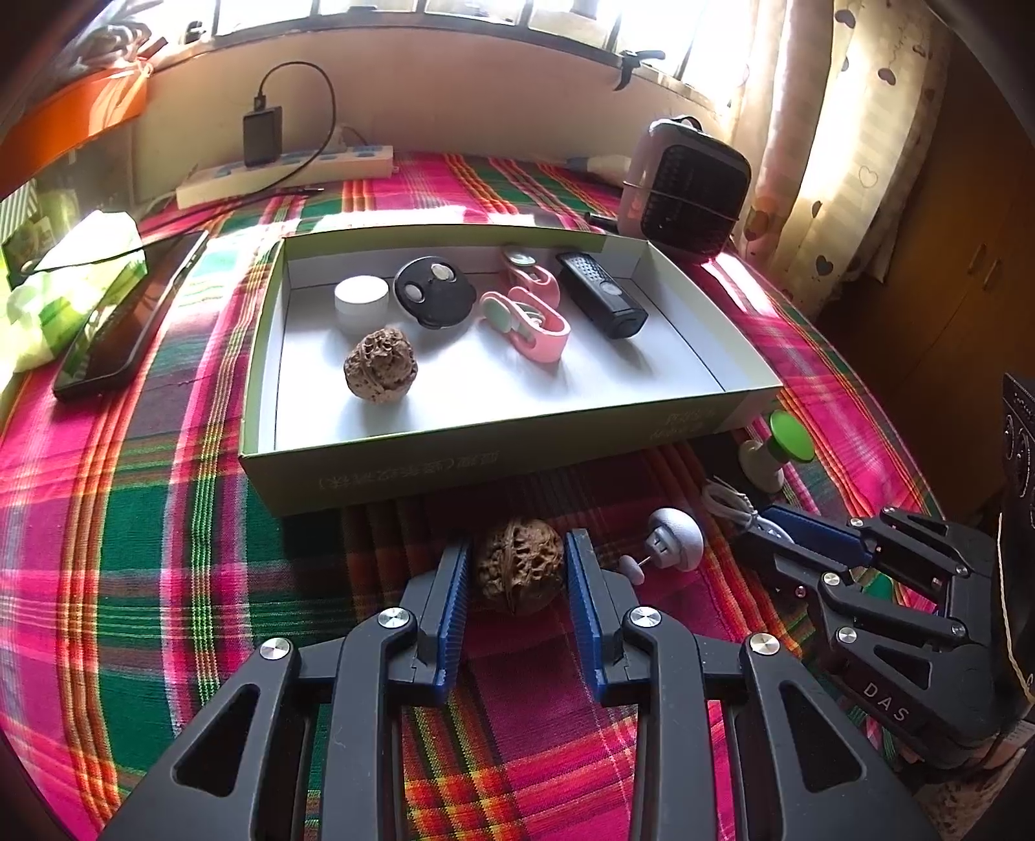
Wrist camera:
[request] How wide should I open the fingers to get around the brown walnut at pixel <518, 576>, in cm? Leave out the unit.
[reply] 2.5
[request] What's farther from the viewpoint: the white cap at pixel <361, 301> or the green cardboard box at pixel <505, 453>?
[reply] white cap
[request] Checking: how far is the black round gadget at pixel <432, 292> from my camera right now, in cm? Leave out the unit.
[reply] 18.6
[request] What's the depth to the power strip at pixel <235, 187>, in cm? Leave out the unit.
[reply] 27.7
